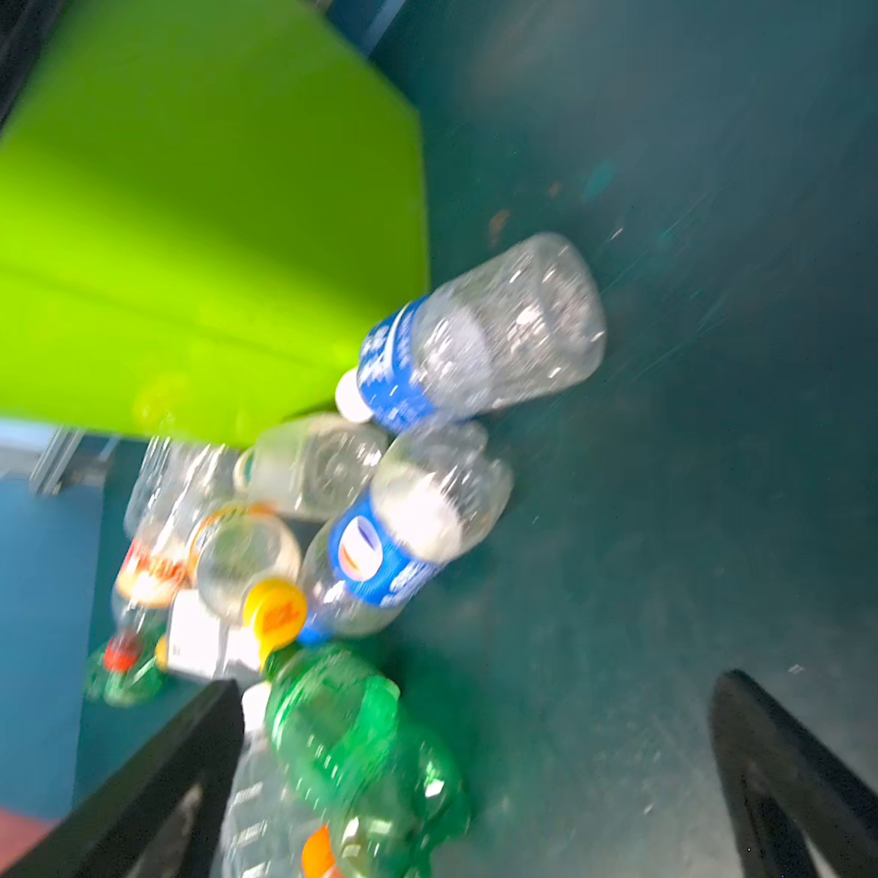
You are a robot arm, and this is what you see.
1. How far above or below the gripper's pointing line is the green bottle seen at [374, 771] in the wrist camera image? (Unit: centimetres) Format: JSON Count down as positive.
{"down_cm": 15.7}
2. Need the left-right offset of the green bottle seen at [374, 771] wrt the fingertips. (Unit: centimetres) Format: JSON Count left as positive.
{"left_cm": 3.9}
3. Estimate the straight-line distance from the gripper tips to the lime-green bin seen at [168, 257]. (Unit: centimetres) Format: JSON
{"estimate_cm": 21.6}
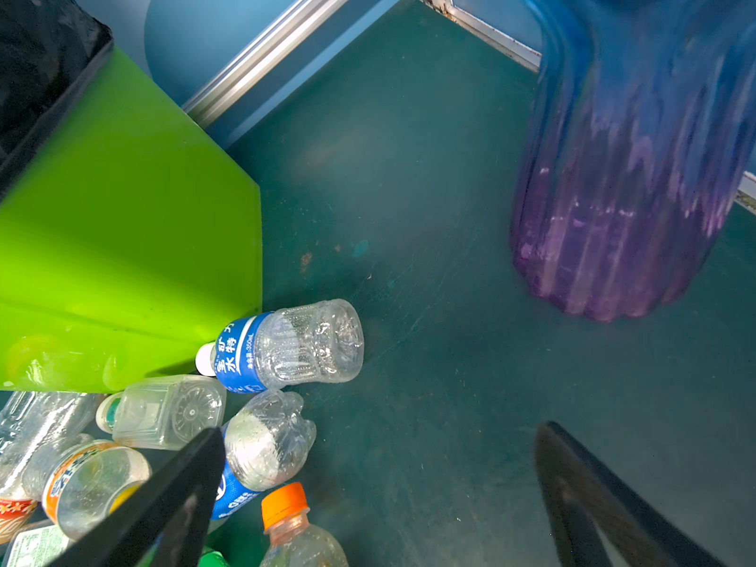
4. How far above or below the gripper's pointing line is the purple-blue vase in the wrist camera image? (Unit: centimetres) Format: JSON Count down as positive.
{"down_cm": -9.1}
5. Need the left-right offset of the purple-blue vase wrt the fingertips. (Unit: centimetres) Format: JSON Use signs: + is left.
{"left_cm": -8.1}
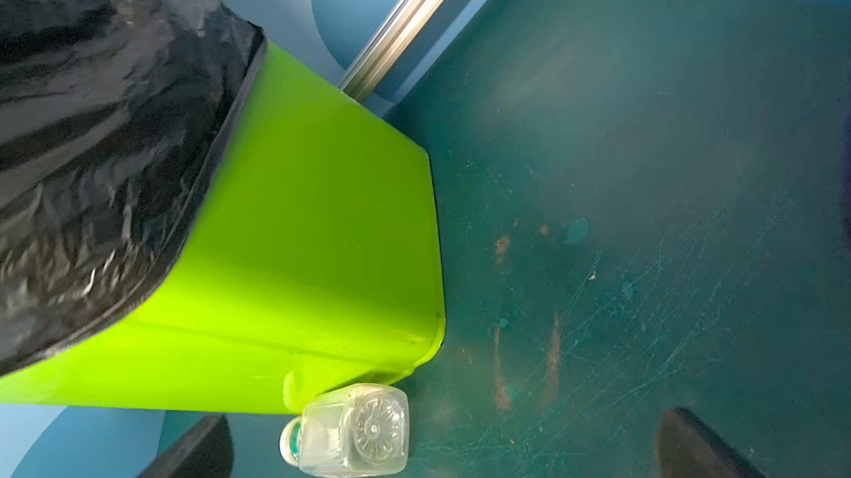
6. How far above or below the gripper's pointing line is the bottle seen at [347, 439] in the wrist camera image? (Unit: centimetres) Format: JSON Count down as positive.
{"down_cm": 21.4}
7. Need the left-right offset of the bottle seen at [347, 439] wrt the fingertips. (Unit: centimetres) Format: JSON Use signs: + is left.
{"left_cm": 5.9}
